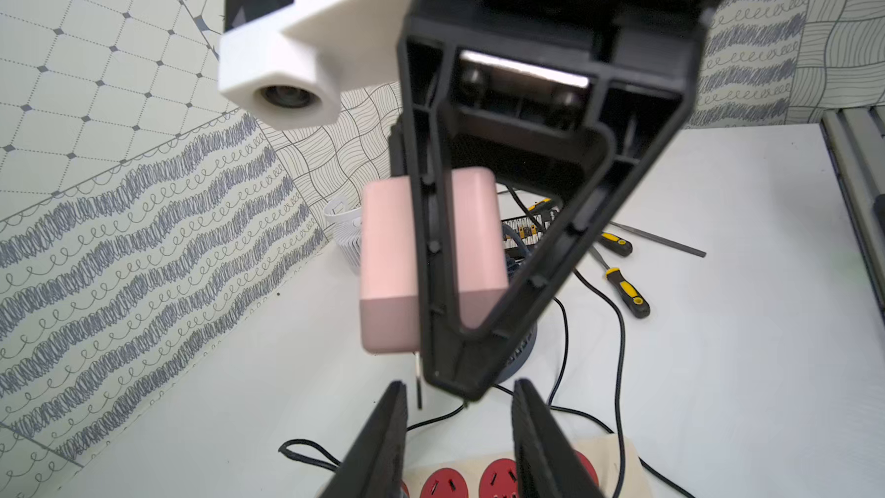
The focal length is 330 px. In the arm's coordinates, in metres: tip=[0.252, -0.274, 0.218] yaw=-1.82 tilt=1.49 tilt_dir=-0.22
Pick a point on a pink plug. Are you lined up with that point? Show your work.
Pink plug: at (387, 254)
Spot straight below the gripper: (461, 398)
Gap right in the picture ≈ -0.009 m
Gap up in the picture ≈ 0.019 m
Picture right, in the arm's axes = (cos(yaw), sin(yaw)) = (cos(-1.82), sin(-1.82)) = (-0.247, -0.969)
Picture up, in the arm's axes = (-sin(yaw), cos(yaw)) = (0.969, -0.247)
Move = gap right × picture right + gap up × picture up = -0.009 × (-0.247, -0.969) + 0.019 × (0.969, -0.247) = (0.021, 0.004) m
Target = tip + move = (0.252, -0.274) + (0.021, 0.004) = (0.273, -0.270) m
Length of the move = √(0.021² + 0.004²) = 0.021 m
Lined up (within 0.02 m)? 0.021 ≥ 0.02, so no
